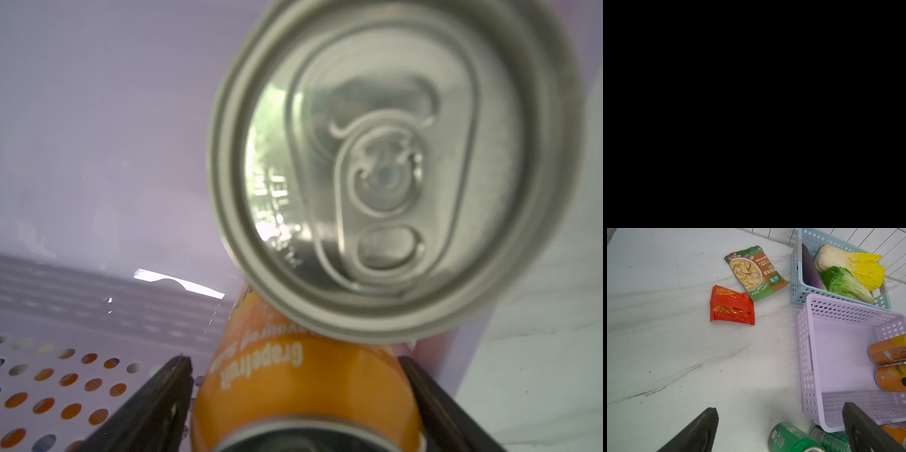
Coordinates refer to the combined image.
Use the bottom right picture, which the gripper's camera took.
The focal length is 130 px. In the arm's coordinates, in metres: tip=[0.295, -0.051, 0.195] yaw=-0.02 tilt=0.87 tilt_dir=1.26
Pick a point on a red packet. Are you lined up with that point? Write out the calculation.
Red packet: pixel (731, 308)
Going straight down, the gripper lands at: (742, 397)
Error right in the image ≈ -0.039 m
Error up in the image ≈ 0.173 m
Image right, in the arm's axes = (cos(yaw), sin(yaw)) = (cos(-0.02), sin(-0.02)) = (1.000, -0.020)
Image up, in the arm's axes = (-sin(yaw), cos(yaw)) = (0.020, 1.000)
Move = error right × image right + error up × image up = -0.039 × (1.000, -0.020) + 0.173 × (0.020, 1.000) = (-0.036, 0.174) m
Target = tip + move = (0.295, -0.051) + (-0.036, 0.174) = (0.259, 0.123) m
Distance to move = √((-0.036)² + 0.174²) = 0.178 m
Lined up (within 0.02 m)? 0.178 ≥ 0.02, so no
